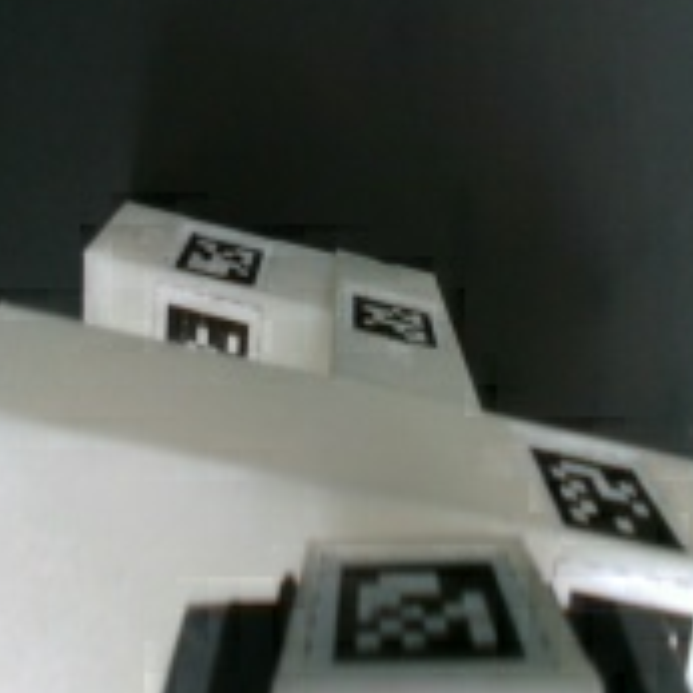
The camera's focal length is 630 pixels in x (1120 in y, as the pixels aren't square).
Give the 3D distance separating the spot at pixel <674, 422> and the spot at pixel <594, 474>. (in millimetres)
106 millimetres

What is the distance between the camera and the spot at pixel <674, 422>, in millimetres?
197 millimetres

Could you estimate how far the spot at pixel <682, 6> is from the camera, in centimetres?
17.8 centimetres

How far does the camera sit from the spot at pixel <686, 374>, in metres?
0.195 metres

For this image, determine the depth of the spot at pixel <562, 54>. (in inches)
7.1 inches

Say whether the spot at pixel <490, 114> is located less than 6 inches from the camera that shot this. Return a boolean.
False

